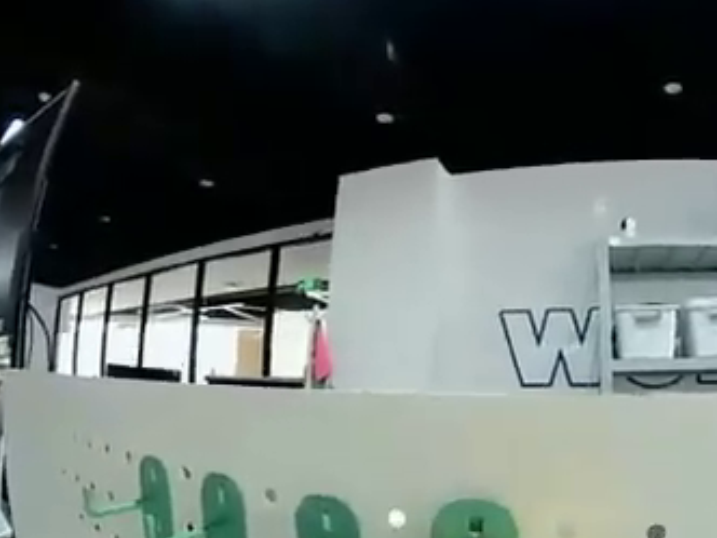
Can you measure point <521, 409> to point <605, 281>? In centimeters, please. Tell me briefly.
It's about 192cm.
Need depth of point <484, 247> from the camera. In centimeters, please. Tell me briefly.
269cm from the camera.
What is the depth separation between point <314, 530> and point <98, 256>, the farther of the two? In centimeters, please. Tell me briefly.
461cm farther.
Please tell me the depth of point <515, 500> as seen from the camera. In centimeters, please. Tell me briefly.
Close to 11cm.
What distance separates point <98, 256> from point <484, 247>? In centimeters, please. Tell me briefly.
Somewhere around 436cm.
